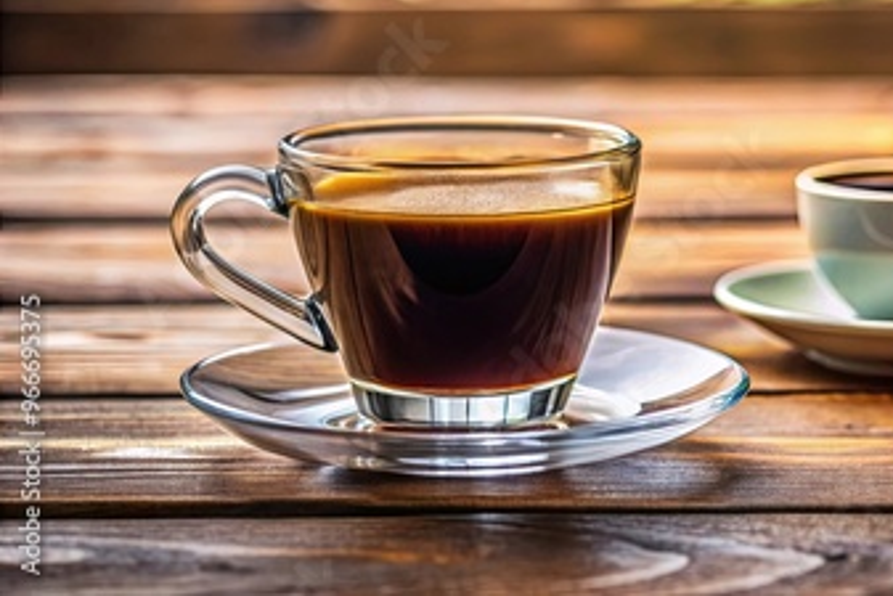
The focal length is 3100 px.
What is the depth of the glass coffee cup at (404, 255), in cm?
86.3
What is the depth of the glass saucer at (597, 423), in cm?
87.0
